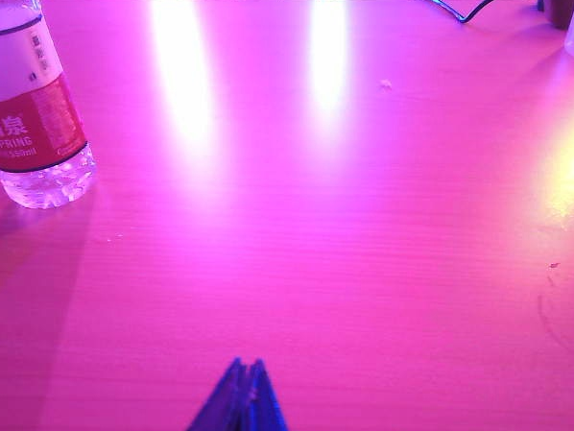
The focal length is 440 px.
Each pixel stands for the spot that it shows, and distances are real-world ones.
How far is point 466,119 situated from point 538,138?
6.7cm

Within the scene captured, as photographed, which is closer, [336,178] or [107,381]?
[107,381]

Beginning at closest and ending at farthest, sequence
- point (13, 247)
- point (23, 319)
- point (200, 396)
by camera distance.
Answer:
1. point (200, 396)
2. point (23, 319)
3. point (13, 247)

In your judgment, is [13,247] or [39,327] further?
[13,247]

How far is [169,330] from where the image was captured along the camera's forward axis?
24.0 centimetres

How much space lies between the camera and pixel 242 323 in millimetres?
243

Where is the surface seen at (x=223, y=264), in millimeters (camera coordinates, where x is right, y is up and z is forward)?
(-41, -31, 279)

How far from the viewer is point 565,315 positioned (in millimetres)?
246

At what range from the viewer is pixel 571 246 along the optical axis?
289 mm

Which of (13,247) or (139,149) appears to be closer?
(13,247)

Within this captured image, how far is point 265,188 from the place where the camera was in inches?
13.46

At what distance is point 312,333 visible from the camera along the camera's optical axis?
238 millimetres

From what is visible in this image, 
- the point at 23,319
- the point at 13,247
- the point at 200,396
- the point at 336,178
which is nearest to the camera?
the point at 200,396

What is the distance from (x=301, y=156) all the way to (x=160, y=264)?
0.519 ft

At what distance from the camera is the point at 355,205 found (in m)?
0.323

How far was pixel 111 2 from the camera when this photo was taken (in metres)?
0.781

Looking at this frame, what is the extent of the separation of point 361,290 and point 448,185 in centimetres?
13.4

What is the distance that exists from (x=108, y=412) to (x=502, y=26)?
0.720 meters

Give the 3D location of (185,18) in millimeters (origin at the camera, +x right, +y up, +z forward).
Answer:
(-163, 317, 702)

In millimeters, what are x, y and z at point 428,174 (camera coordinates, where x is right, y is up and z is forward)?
(116, 34, 355)

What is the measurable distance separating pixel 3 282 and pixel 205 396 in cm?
15.2

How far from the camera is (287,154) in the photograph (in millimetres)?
381

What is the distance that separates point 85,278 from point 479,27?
25.68 inches
